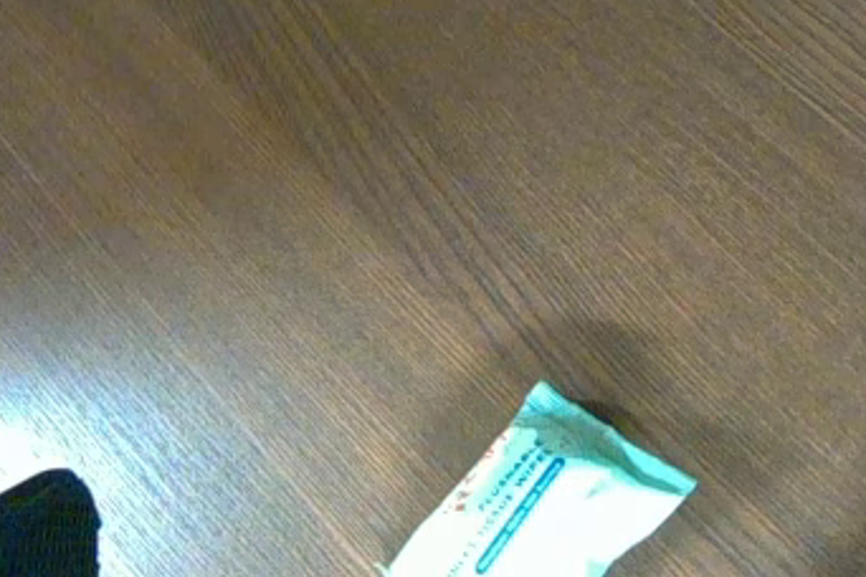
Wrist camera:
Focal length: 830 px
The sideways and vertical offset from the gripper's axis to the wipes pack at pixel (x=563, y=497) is 0.3 centimeters right and 14.0 centimeters down.
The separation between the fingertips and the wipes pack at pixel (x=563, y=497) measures 20.2 centimeters.
